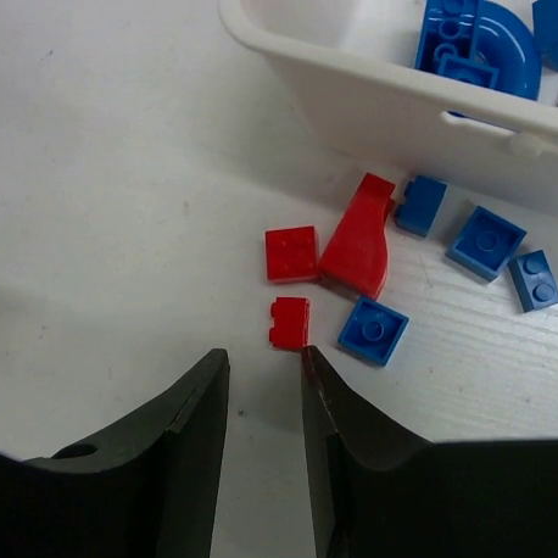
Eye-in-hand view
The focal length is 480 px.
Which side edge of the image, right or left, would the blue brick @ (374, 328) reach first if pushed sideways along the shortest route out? Right
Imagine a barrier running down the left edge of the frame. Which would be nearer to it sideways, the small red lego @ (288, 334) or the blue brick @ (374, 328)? The small red lego
